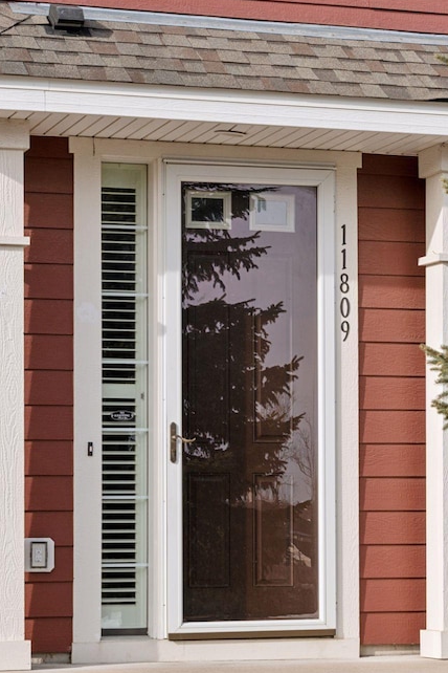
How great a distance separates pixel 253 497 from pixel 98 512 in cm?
89

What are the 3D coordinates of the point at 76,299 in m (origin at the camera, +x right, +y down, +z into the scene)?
(-0.75, -0.19, 13.92)

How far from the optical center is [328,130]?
1359 cm

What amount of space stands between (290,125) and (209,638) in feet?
8.81

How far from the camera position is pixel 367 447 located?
575 inches

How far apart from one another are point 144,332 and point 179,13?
1770mm

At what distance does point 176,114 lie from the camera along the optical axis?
13136mm

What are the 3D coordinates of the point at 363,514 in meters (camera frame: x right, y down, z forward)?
(0.75, 0.95, 14.53)

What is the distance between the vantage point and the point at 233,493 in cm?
1419

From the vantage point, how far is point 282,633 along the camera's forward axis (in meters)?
14.1

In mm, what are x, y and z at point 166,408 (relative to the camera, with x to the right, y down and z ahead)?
(-293, 369, 13939)

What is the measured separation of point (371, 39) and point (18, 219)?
2688mm

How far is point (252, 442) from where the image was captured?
14.2 m

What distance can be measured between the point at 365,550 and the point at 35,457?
1.96 metres

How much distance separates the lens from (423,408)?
14.8 meters

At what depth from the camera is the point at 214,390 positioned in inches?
558

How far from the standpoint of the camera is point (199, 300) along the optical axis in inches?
558

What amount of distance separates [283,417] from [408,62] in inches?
78.4
